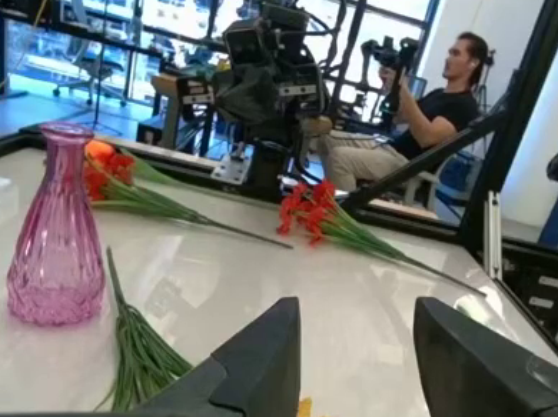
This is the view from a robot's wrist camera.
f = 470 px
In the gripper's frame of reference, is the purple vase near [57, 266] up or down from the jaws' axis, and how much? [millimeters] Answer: 75 down
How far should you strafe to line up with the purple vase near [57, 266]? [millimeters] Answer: 195 to the left
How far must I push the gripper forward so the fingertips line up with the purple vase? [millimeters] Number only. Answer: 208
